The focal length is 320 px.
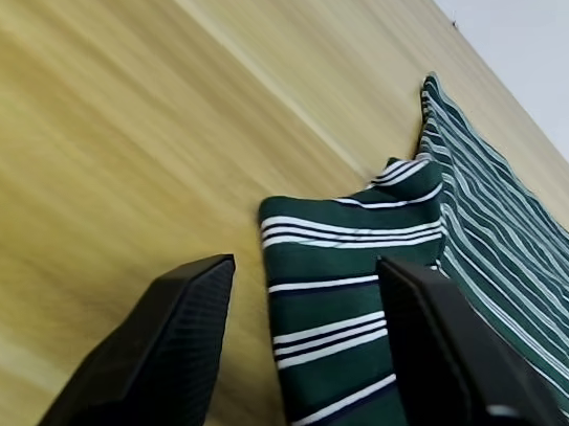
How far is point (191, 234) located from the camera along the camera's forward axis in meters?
0.111

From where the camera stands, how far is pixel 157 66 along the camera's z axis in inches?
5.39

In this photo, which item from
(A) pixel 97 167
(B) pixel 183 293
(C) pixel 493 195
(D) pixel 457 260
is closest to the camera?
(B) pixel 183 293

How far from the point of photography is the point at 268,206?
5.16 inches

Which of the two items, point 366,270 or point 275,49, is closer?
point 366,270

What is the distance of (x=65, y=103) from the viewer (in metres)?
0.110

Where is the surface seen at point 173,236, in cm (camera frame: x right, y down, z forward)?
(-3.7, 0.8, 10.8)

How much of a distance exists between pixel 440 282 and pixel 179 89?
12.3 centimetres

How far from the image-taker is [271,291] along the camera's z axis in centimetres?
11.7

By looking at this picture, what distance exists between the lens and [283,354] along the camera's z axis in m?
0.107

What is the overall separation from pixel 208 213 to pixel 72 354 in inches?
2.28

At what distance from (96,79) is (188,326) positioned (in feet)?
0.329

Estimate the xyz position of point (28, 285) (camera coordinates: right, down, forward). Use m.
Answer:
(-0.067, 0.019, 0.084)

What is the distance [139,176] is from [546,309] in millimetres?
301

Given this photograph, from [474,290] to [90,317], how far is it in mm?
206

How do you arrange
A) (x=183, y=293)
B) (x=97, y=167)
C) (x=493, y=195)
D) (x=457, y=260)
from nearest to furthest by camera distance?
(x=183, y=293) < (x=97, y=167) < (x=457, y=260) < (x=493, y=195)

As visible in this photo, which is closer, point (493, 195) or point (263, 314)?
point (263, 314)

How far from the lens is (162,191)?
4.44 inches

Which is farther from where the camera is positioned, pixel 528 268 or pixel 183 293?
pixel 528 268

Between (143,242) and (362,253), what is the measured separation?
9.5 cm

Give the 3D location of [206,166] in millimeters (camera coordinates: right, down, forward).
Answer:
(-31, -18, 128)

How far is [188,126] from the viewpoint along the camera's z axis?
5.17 inches

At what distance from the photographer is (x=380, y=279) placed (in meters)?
0.095
